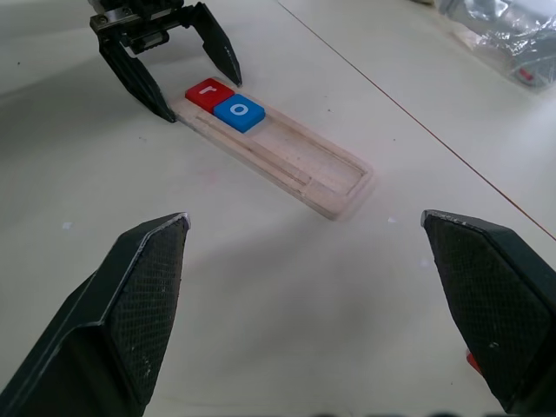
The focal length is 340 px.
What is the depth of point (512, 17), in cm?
34.0
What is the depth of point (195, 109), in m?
0.28
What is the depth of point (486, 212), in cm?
23.7
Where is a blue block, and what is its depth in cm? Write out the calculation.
Pixel: (238, 112)
Endpoints: (222, 101), (257, 123)
Span in the image = sqrt((257 - 222)^2 + (123 - 101)^2) = 41 px
Physical span: about 3.4 cm
Distance = focal length * physical span / span in the image = 340 * 3.4 / 41 = 28.2 cm
